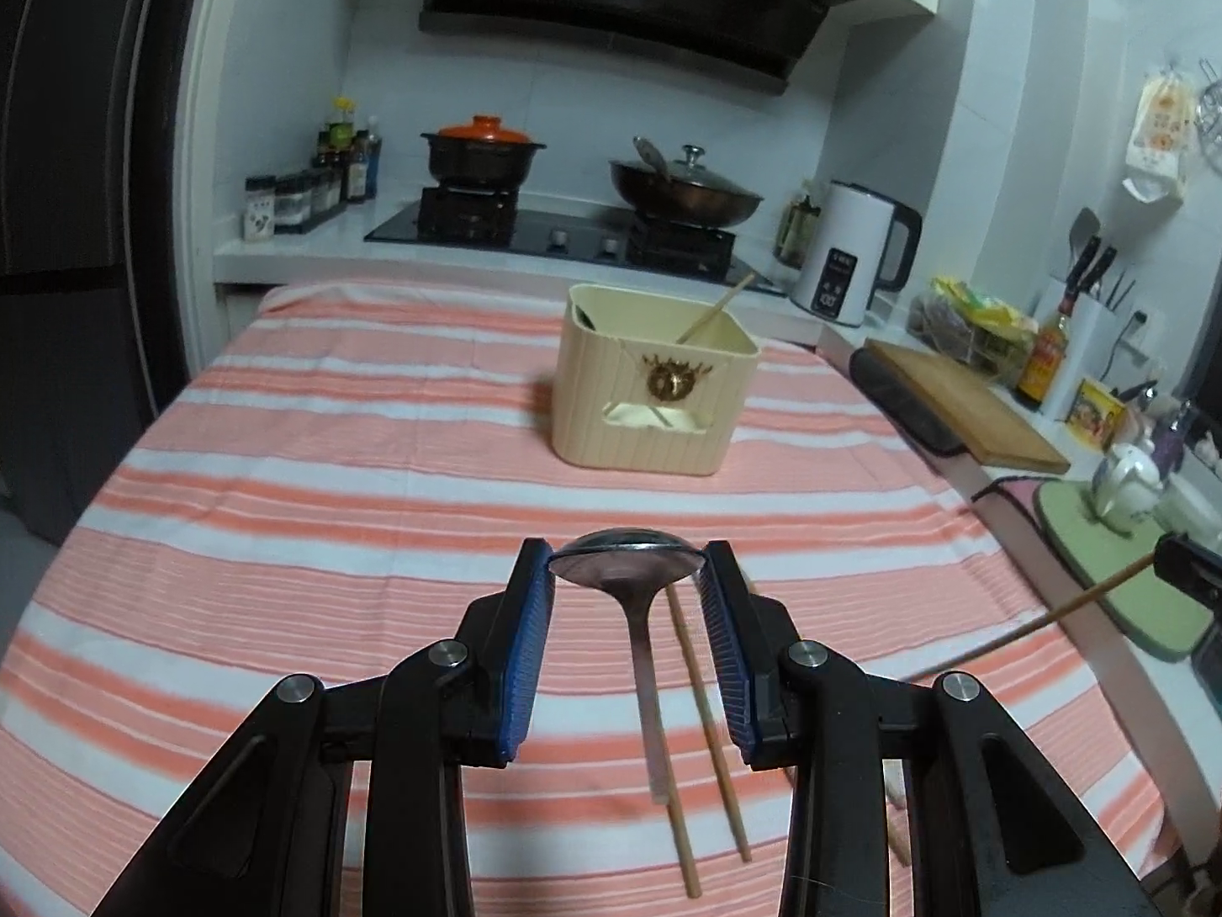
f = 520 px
If the white kettle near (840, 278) had to be moved to sit on the centre marker, should it go left or right? -> Left.
Does a leftward nudge carry the white kettle away from the centre or toward the centre of the image? -> Toward the centre.
